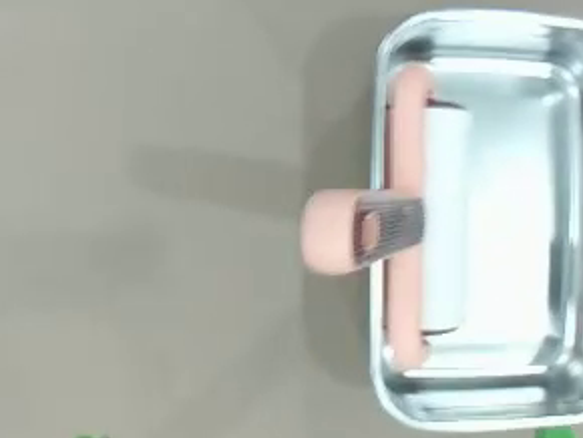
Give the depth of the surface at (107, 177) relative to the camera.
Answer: The photo places the surface at (107, 177) at a depth of 14.0 in.
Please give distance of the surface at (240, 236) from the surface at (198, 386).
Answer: The surface at (198, 386) lies at a distance from the surface at (240, 236) of about 3.1 in.
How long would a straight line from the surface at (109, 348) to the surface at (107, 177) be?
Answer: The actual distance between the surface at (109, 348) and the surface at (107, 177) is close to 3.4 in.
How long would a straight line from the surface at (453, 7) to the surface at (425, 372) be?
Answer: The segment joining the surface at (453, 7) and the surface at (425, 372) has a length of 7.4 in.
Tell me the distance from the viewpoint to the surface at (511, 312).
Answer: The camera is separated from the surface at (511, 312) by 14.5 in.
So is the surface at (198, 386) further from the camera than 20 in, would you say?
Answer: no
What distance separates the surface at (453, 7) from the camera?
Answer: The depth of the surface at (453, 7) is 14.2 in.
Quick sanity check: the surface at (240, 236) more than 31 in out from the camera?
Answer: no
